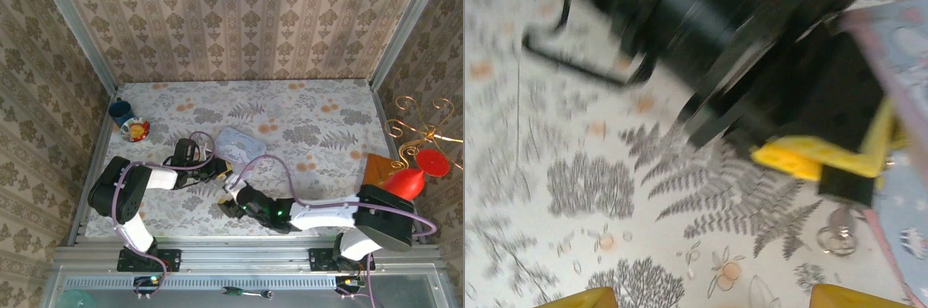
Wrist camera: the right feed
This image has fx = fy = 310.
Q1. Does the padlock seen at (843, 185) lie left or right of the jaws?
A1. With the gripper as reference, the padlock seen at (843, 185) sits to the right.

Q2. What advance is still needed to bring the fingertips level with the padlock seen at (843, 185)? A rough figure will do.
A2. The approach depth from the fingertips to the padlock seen at (843, 185) is about 7 cm.

